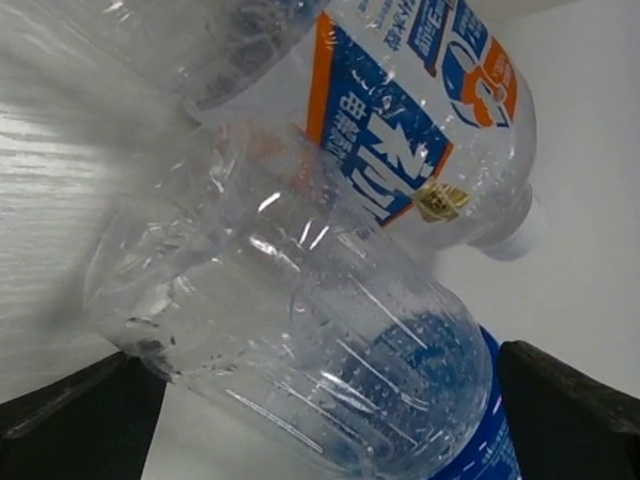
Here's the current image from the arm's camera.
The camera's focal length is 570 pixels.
how far away is the blue-label bottle at pixel (346,369) from the camera in this shot
=> 13.5cm
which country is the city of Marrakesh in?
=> Marrakesh is in Morocco.
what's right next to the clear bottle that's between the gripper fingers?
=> Another clear plastic bottle, with a blue, white and orange label and a white cap, is right next to it.
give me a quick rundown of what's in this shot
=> Two clear plastic bottles lie close together on a pale surface, one with a blue, white and orange label and the other with a blue label near the bottom of the frame. Two black gripper fingers come in from the lower left and lower right, on either side of the nearer bottle.
Length of the straight line joining pixel (34,216) and the blue-label bottle at pixel (346,369)?
=> 8.2cm
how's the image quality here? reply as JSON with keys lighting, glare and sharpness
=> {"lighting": "dim, greyish indoor light", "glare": "bright reflections on the clear plastic", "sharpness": "somewhat soft"}
